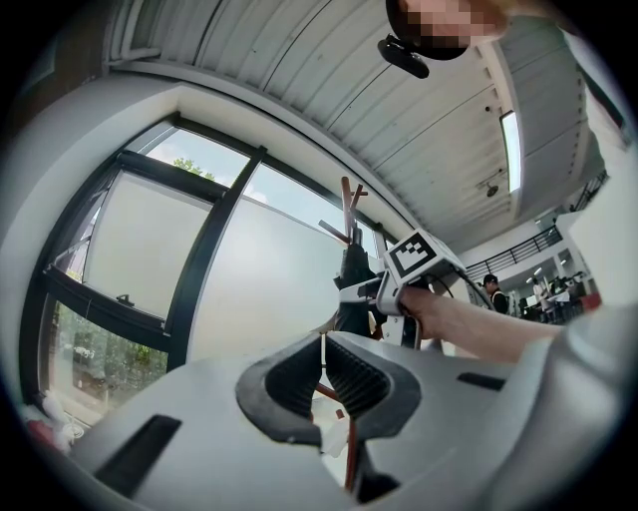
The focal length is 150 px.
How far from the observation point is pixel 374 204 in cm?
170.6

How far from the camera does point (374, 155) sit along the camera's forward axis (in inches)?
57.15

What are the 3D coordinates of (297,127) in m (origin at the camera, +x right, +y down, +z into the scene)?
(-0.201, -1.135, 1.092)

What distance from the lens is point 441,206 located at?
6.277ft

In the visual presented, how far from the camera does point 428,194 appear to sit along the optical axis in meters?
1.78

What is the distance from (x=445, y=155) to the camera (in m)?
1.26

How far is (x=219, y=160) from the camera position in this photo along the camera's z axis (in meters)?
0.99

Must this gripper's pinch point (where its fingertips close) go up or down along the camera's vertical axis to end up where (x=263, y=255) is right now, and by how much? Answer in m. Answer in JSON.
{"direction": "up", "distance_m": 0.047}

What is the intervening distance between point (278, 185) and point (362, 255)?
1.22 m

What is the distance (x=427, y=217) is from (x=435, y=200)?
0.37 m

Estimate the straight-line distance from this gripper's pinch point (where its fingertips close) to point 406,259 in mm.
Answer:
149

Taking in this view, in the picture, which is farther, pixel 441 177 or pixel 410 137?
pixel 441 177

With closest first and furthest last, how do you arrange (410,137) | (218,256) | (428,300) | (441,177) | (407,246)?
(428,300), (407,246), (218,256), (410,137), (441,177)

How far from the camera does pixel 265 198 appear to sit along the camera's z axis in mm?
1119

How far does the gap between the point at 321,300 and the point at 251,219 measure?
2.424ft

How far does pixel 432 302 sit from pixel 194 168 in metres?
1.47

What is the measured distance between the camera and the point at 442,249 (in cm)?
17.1

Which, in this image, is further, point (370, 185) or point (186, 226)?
point (370, 185)

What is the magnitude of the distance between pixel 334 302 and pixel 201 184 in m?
1.20

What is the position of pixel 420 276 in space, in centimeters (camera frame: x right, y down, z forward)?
(13.2, 2.9, 17.7)

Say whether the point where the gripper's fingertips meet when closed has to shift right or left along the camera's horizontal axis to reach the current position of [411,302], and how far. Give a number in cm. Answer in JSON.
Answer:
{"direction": "right", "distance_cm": 11.6}

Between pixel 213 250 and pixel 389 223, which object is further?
pixel 389 223

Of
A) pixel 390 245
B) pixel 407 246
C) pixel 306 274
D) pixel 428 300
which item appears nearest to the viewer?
pixel 428 300

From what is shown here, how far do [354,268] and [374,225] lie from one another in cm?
185.3

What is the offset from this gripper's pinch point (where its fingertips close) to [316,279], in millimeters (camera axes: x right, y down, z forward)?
(-35, 127, 964)

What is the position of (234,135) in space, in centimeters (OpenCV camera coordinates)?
(-77.2, -108.5, 103.9)

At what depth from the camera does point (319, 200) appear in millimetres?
1523
